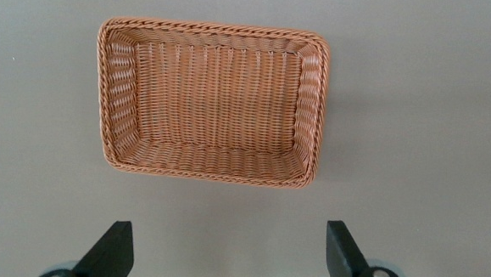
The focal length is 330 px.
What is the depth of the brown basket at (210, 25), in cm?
48.3
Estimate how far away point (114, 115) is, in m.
0.505
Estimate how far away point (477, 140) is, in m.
0.547
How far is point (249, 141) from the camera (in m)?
0.570
